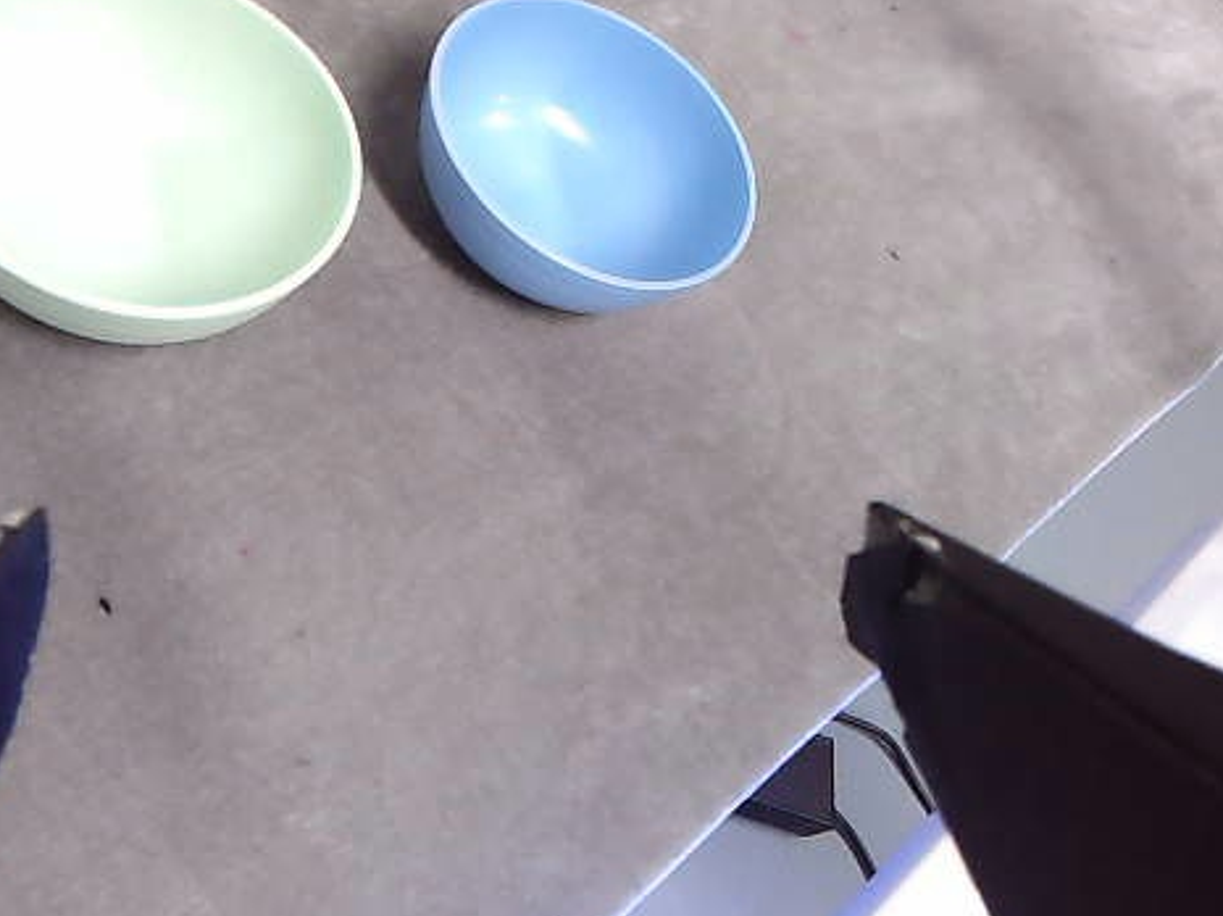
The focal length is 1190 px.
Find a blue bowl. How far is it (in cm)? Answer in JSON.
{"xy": [585, 161], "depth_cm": 49.7}
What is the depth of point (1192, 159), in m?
0.728
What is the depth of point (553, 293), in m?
0.425
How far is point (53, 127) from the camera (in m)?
0.403
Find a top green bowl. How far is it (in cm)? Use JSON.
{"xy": [135, 153], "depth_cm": 41.6}
